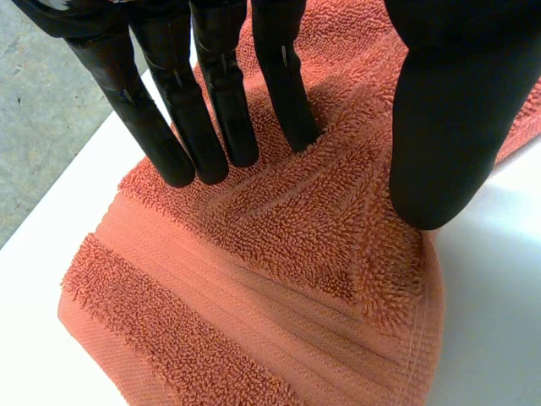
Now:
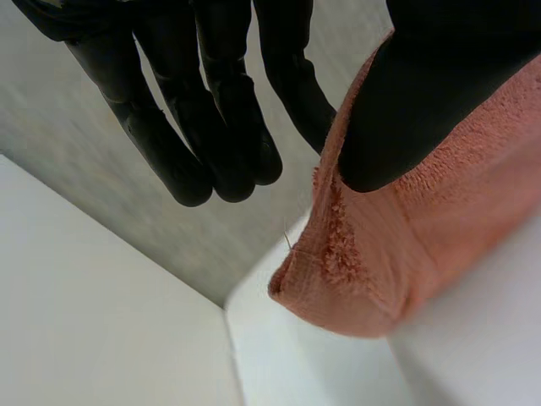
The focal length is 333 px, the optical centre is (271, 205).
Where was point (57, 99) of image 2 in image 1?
out of view
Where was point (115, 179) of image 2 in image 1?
out of view
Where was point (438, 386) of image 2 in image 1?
out of view
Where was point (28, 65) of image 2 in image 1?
out of view
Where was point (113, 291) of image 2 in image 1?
out of view
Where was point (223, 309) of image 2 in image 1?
out of view
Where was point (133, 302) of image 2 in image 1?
out of view
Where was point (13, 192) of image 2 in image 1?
out of view
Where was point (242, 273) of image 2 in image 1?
out of view
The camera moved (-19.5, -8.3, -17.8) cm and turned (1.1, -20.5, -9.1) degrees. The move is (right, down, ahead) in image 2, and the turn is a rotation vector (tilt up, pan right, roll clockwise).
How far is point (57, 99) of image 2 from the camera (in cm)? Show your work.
In image 1: out of view, so can't triangulate
Depth ~ 57.7 cm
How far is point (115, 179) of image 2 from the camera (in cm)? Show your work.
In image 1: out of view, so can't triangulate
Depth ~ 64.5 cm
